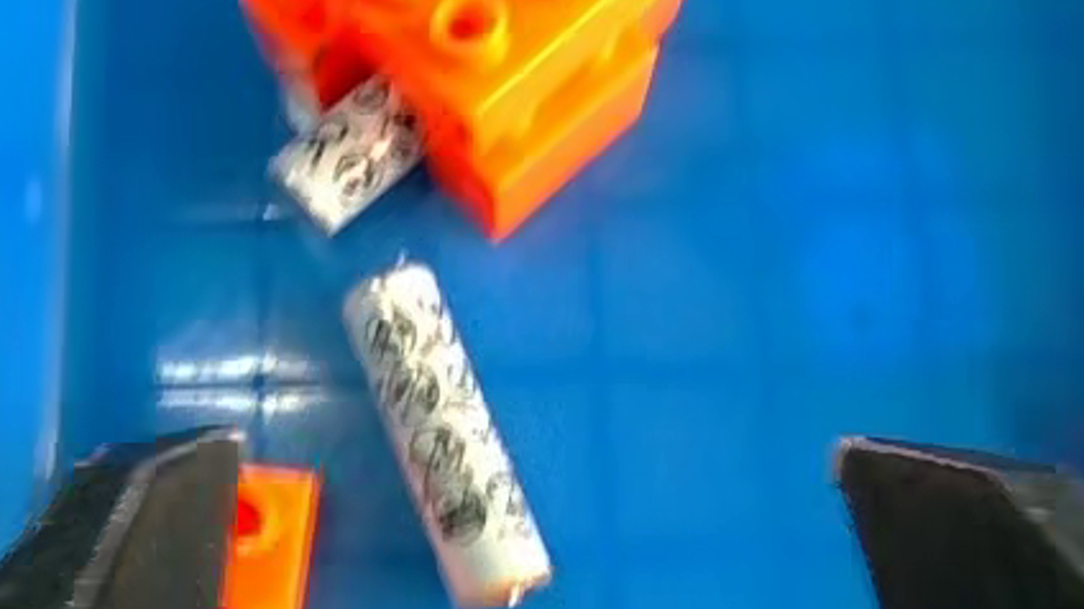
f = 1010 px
What is the longest measurement of the battery (mm)? Number only.
Answer: 52
what is distance between the battery and the orange brick
(Unit: mm) Number only.
Answer: 58
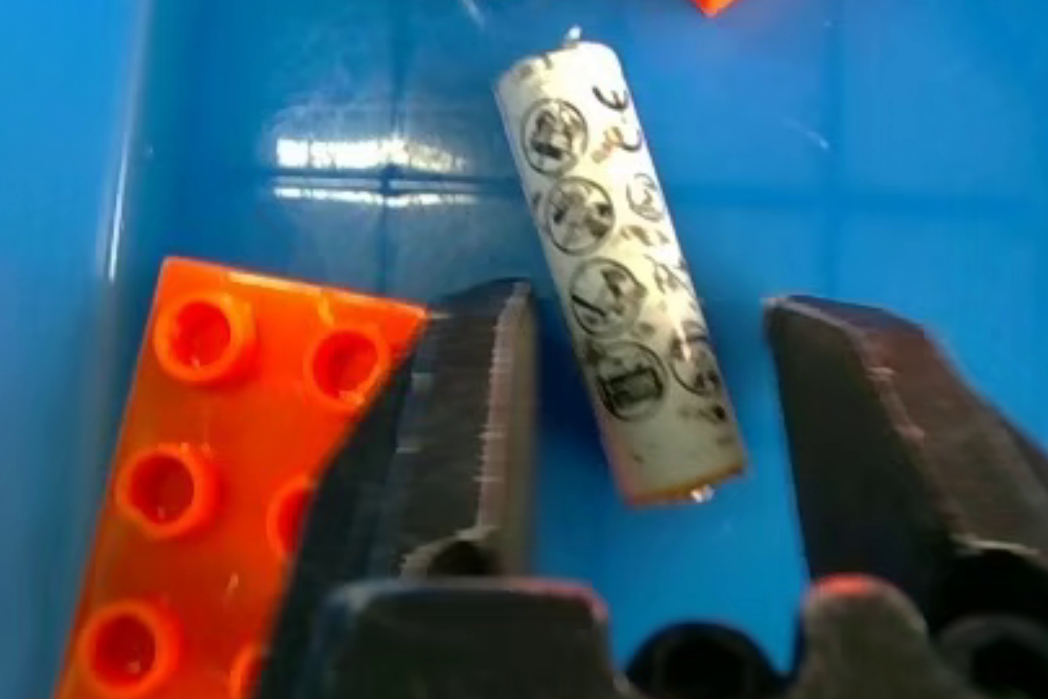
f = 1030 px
What is the longest measurement of the grey-silver battery (mm)? Number only.
Answer: 49
